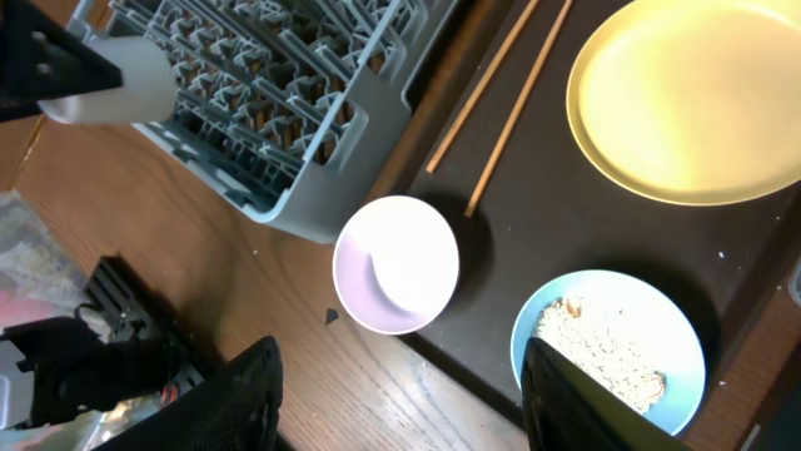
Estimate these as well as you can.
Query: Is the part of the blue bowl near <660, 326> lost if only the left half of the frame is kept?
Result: yes
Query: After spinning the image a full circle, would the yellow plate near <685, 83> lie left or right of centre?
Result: right
